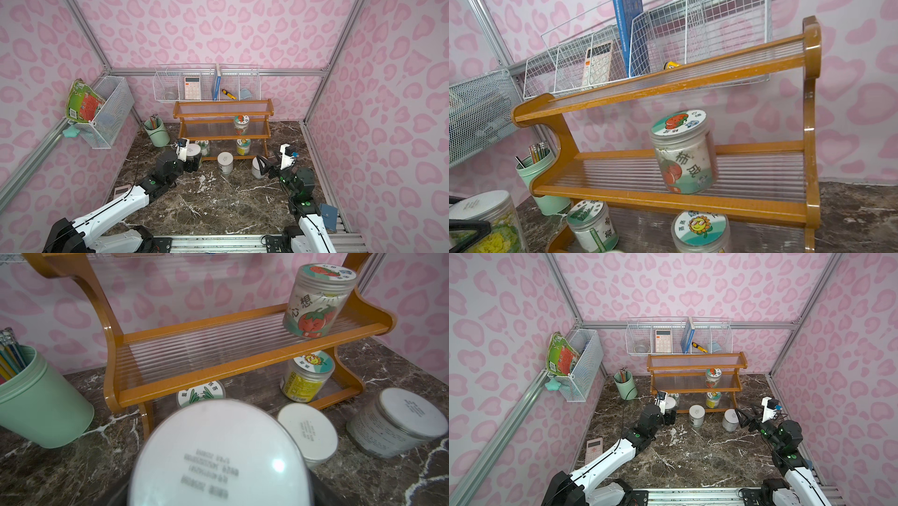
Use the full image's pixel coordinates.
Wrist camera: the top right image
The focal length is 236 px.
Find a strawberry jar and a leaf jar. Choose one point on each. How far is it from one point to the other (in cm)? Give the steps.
Strawberry jar: pixel (686, 155), depth ≈ 30.1 cm
Leaf jar: pixel (593, 229), depth ≈ 45.4 cm
Gap in the image plane ≈ 19.8 cm
Depth gap = 45.4 - 30.1 = 15.3 cm
Distance = sqrt(gap in the image plane^2 + depth gap^2) = sqrt(19.8^2 + 15.3^2) = 25.0 cm
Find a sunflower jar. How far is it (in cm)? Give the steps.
Pixel: (704, 250)
Edge pixels: (678, 252), (731, 248)
Size in the image = sqrt((731 - 678)^2 + (252 - 248)^2) = 53 px
Real size ≈ 7.4 cm
Distance = focal length * real size / size in the image = 236 * 7.4 / 53 = 33.0 cm
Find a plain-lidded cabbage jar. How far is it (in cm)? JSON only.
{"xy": [494, 247], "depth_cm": 31.3}
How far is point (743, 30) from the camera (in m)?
0.464
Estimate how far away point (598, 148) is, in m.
0.838
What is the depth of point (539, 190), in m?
0.483
